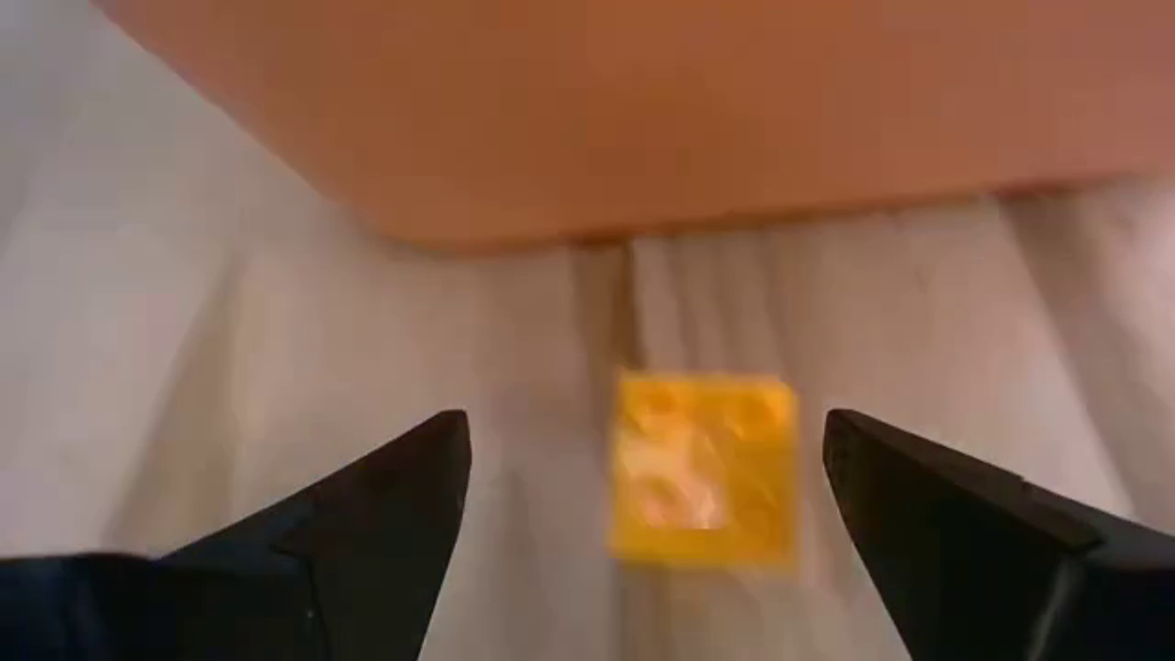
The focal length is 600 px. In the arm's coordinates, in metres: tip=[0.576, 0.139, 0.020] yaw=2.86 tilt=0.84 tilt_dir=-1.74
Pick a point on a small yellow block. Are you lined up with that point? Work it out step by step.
Small yellow block: pixel (707, 467)
Going straight down, the gripper lands at: (656, 433)
Gap right in the image ≈ 0.009 m
Gap up in the image ≈ -0.007 m
Image right, in the arm's axes = (cos(yaw), sin(yaw)) = (cos(2.86), sin(2.86)) = (-0.961, 0.278)
Image up, in the arm's axes = (-sin(yaw), cos(yaw)) = (-0.278, -0.961)
Move = gap right × image right + gap up × image up = 0.009 × (-0.961, 0.278) + (-0.007) × (-0.278, -0.961) = (-0.007, 0.009) m
New position = tip + move = (0.576, 0.139) + (-0.007, 0.009) = (0.569, 0.148) m
Distance to move = √((-0.007)² + 0.009²) = 0.011 m
Lined up (within 0.02 m)? 0.011 < 0.02, so yes
